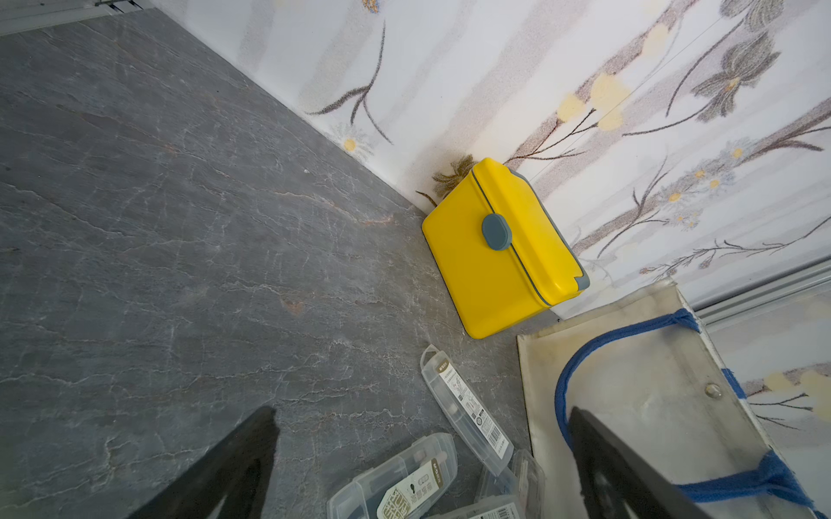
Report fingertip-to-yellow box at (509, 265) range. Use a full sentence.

The gap between the jaw tips and the yellow box is about 301 millimetres.

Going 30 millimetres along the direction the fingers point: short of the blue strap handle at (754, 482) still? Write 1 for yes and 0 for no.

1

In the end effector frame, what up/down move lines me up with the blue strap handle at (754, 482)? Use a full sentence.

The up/down offset of the blue strap handle at (754, 482) from the tool axis, in the tool frame, is 160 millimetres down.

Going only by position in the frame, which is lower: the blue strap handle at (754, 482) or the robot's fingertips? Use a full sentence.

The blue strap handle at (754, 482) is lower in the frame.

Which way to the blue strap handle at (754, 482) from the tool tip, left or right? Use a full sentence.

To reach the blue strap handle at (754, 482), the hand has to go right.

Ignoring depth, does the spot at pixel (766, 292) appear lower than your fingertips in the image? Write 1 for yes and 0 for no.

0.

